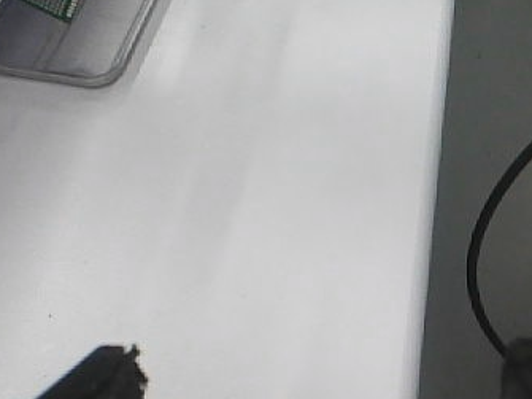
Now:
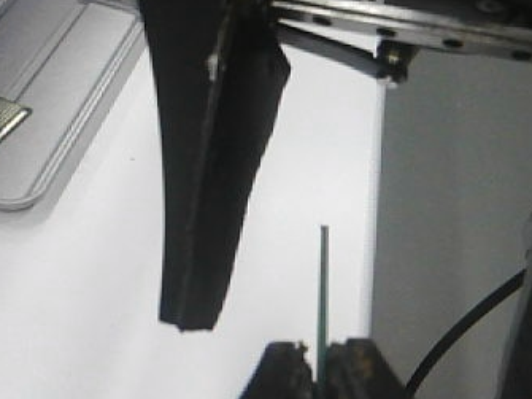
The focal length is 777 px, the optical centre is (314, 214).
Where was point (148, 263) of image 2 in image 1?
[222, 123]
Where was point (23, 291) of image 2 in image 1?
[112, 158]
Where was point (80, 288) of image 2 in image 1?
[162, 152]
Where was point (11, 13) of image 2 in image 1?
out of view
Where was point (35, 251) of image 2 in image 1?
[121, 122]
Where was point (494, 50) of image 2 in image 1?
moved
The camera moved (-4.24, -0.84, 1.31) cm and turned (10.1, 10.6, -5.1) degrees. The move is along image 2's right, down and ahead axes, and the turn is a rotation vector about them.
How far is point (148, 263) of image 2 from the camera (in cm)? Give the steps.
Same point in image 1: (222, 123)
Lens distortion: small
With the camera's turn undone = (222, 123) rotated by (-10.1, -10.6, 5.1) degrees = (75, 245)
Disparity in x = 75 − 148 = -73 px
Pixels from centre = 75 − 314 = -239 px
Depth = (focal length × move right − pixels from centre × move ahead) ÷ disparity = (777 × (-4.24) − (-239) × 1.31) ÷ (-73) = (-3294.48 − (-313.09)) ÷ (-73) = -2981.39 ÷ (-73) = 40.8 cm
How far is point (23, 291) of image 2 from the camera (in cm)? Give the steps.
Same point in image 1: (112, 158)
Lens distortion: small
With the camera's turn undone = (112, 158) rotated by (-10.1, -10.6, 5.1) degrees = (-51, 271)
Disparity in x = -51 − 23 = -74 px
Pixels from centre = -51 − 314 = -365 px
Depth = (focal length × move right − pixels from centre × move ahead) ÷ disparity = (777 × (-4.24) − (-365) × 1.31) ÷ (-74) = (-3294.48 − (-478.15)) ÷ (-74) = -2816.33 ÷ (-74) = 38.1 cm
